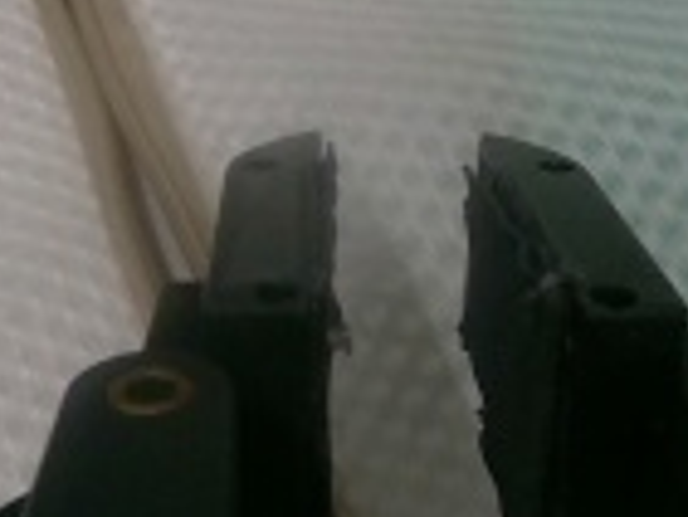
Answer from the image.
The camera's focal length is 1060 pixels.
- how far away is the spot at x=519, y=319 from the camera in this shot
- About 8.3cm
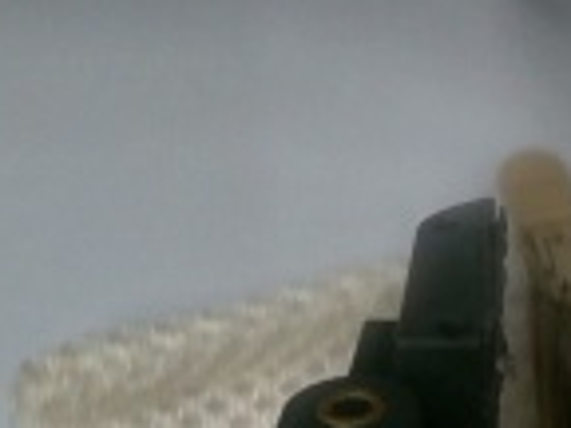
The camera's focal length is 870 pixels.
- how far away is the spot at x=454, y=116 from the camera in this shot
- About 13.6cm
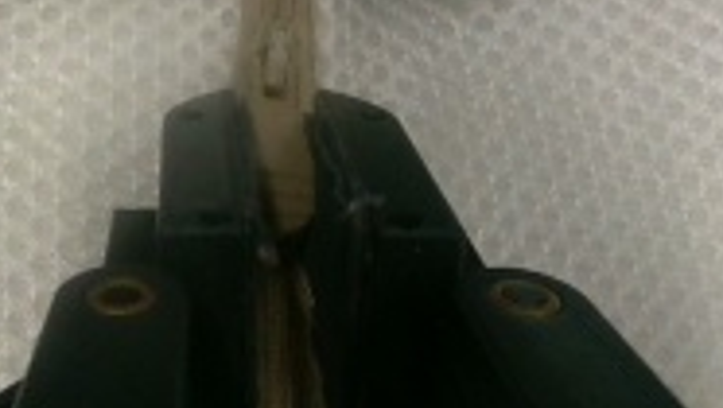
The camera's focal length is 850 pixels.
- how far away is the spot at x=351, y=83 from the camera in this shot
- About 11.3cm
